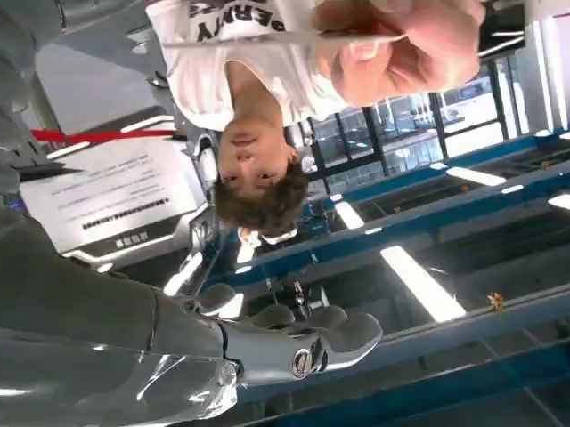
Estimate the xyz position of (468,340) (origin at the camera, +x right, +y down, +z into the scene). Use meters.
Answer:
(1.127, 0.783, 2.369)

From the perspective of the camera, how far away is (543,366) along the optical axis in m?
2.10

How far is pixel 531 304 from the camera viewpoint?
2296 millimetres

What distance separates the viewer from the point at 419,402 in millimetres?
2106

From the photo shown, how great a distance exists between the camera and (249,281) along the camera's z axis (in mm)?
4109

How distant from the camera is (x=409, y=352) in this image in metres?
2.40

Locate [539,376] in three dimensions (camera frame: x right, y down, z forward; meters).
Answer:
(1.397, 0.899, 2.107)

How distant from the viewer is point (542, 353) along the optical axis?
208.1 centimetres

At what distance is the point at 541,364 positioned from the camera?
2.09 m

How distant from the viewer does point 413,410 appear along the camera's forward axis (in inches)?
83.23

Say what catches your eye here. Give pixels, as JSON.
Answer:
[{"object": "card", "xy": [285, 38]}]
